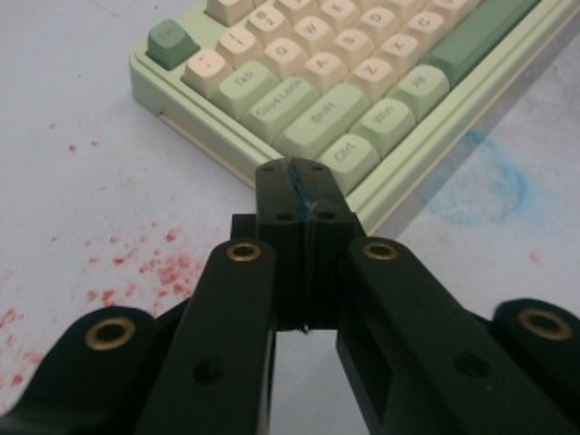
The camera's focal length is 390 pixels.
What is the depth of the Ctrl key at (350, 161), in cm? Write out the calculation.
True size ≈ 1.5 cm
Opposite edges: (333, 145), (363, 174)
Size in pixels = √((363 − 333)² + (174 − 145)²) = 42 px
Depth = focal length × true size / size in pixels = 390 × 1.5 / 42 = 13.9 cm
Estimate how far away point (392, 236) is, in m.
0.16
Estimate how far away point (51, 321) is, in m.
0.16
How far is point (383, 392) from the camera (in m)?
0.07
